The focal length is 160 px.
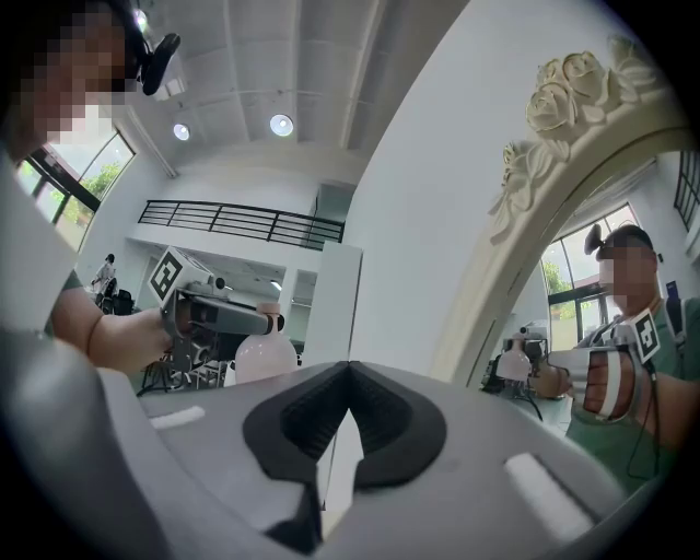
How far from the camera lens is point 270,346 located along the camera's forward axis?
0.558 ft

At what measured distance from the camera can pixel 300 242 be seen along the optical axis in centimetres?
331.0

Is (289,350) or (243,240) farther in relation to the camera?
(243,240)

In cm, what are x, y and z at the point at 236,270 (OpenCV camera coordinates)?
(-276.8, -23.2, 356.7)

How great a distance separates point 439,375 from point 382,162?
1081mm

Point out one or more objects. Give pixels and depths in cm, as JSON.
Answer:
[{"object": "bottle", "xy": [266, 352], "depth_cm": 16.5}]

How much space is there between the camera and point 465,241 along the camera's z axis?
7.78 inches

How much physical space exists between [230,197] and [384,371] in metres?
4.901

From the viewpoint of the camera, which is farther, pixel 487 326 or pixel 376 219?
pixel 376 219

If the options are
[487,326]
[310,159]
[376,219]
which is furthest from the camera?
[310,159]

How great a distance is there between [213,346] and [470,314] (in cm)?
32.2

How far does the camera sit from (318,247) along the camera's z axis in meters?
3.360

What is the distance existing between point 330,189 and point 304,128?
1.789m

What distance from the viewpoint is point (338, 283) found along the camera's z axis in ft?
3.077

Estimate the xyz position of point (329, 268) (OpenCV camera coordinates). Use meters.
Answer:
(-0.121, -0.068, 0.953)

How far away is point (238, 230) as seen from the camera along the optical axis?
3.141 metres

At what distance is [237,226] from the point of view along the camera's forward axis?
3.149 metres

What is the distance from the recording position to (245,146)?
3.634m
